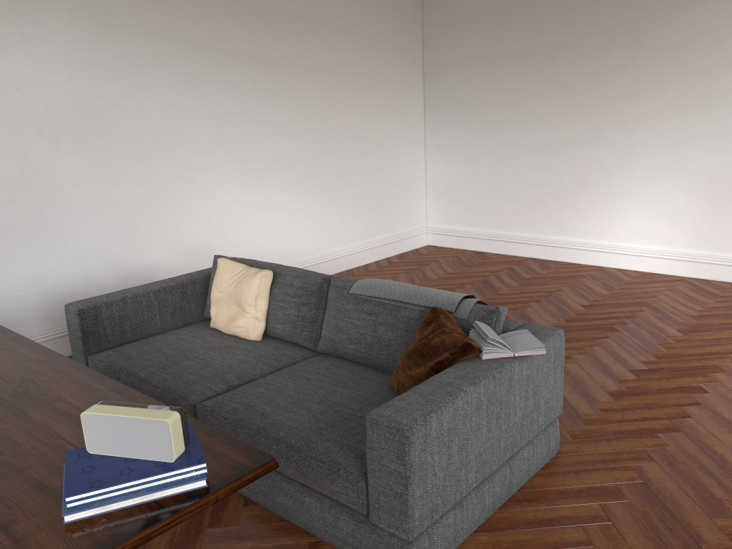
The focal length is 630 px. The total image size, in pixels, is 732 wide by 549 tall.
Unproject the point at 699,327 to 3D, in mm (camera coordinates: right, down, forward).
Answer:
(2505, 296, 4760)

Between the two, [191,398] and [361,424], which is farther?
[191,398]

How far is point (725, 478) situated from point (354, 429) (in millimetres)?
1716

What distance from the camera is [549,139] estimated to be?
22.1 ft

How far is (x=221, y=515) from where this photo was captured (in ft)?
9.14

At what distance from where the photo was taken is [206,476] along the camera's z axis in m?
1.66

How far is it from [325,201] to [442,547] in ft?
15.4

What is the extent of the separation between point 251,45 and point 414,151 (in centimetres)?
262

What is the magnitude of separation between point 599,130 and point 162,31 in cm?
420

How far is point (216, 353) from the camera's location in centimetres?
362

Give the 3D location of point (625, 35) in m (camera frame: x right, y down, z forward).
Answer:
(2.46, -2.39, 5.99)

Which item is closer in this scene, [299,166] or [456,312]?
[456,312]

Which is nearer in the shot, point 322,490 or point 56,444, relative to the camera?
point 56,444

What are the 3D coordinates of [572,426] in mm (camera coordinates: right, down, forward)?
(1112, 742, 3405)

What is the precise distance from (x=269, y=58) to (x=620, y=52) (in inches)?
131

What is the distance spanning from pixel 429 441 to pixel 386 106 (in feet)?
18.2

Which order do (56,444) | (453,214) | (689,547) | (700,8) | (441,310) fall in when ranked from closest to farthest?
1. (56,444)
2. (689,547)
3. (441,310)
4. (700,8)
5. (453,214)

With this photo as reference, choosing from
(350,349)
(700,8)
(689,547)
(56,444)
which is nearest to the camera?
(56,444)

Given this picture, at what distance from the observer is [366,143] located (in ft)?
22.9

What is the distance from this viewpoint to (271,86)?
5.90 m

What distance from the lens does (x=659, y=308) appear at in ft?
17.2

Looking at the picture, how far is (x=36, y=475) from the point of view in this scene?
1.76 meters

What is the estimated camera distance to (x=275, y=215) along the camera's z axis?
6.16 metres
